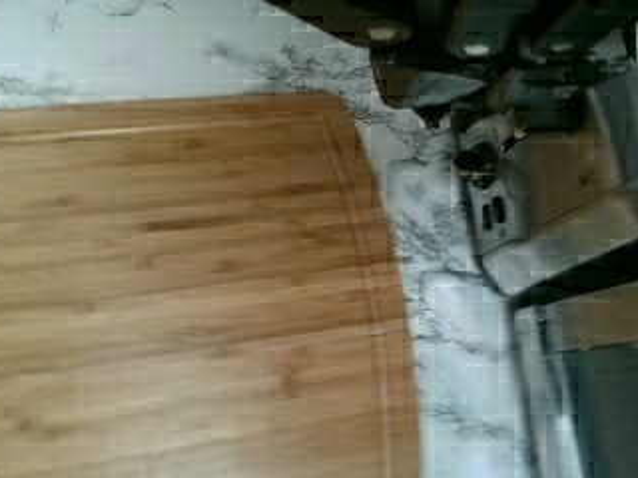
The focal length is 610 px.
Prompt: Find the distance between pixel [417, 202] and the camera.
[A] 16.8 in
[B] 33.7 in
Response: A

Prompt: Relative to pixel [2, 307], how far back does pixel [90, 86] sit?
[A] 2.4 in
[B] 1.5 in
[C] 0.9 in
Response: A

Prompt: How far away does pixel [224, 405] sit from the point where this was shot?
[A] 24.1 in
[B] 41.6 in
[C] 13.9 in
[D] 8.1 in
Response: C

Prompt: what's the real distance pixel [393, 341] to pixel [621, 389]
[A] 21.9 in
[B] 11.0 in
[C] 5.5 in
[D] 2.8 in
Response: C

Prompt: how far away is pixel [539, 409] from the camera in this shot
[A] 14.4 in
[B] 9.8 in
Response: A

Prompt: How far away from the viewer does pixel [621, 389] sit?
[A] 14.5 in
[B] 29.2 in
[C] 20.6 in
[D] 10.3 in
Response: A

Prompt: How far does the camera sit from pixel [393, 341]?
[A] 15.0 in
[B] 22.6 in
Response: A

